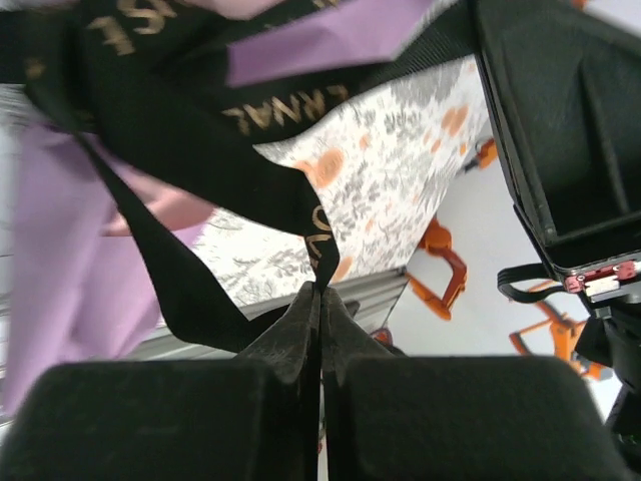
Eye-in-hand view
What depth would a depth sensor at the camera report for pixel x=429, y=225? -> From where the picture was taken, pixel x=429, y=225 is about 76.9 centimeters away.
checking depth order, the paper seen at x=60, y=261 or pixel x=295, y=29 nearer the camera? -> Looking at the paper seen at x=60, y=261 and pixel x=295, y=29, what sits nearer the lens is the paper seen at x=60, y=261.
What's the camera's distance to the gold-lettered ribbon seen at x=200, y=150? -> The gold-lettered ribbon seen at x=200, y=150 has a depth from the camera of 15.2 centimeters.
